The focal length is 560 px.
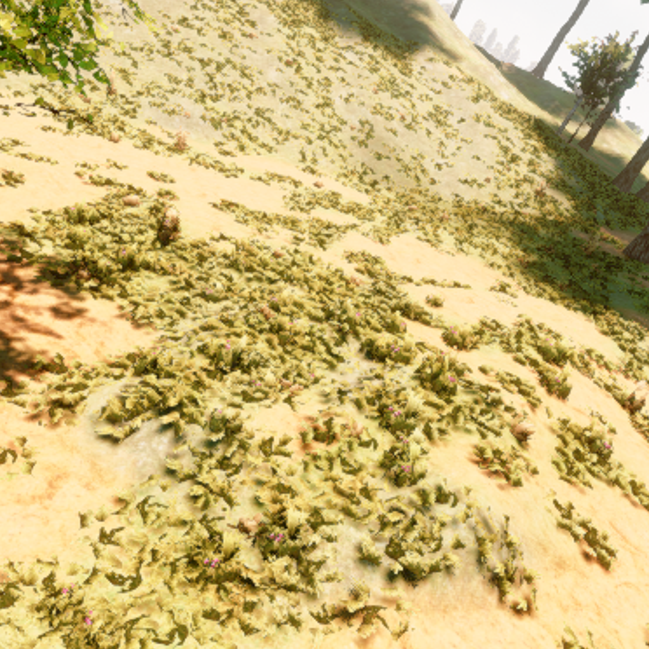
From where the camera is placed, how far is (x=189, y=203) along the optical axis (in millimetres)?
16161

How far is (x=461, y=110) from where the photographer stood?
30961 mm

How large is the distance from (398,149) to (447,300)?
50.0 ft

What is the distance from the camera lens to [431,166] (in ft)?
90.1

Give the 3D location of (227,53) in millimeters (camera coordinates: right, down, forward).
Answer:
(-4510, -12432, 27338)

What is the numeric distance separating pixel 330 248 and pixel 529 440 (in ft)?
27.2

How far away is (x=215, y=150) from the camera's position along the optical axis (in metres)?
22.3

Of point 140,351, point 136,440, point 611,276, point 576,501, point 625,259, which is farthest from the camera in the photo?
point 625,259

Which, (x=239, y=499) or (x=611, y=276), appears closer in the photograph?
(x=239, y=499)

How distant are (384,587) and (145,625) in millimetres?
2500

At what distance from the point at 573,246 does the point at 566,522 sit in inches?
681

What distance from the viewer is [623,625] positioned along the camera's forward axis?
6802 millimetres

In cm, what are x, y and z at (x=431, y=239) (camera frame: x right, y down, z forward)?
(360, -274, 1920)

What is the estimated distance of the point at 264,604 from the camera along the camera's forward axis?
558 centimetres

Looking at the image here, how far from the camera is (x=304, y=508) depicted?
21.9 feet

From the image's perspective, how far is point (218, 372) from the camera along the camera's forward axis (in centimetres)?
889

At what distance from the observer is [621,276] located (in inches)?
827

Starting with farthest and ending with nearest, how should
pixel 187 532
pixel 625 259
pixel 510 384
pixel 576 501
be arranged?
pixel 625 259
pixel 510 384
pixel 576 501
pixel 187 532

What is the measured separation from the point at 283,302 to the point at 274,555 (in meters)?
6.46

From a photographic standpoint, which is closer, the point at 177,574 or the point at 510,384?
the point at 177,574

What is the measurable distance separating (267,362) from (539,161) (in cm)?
2499

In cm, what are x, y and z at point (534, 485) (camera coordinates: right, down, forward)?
(314, 243, 816)
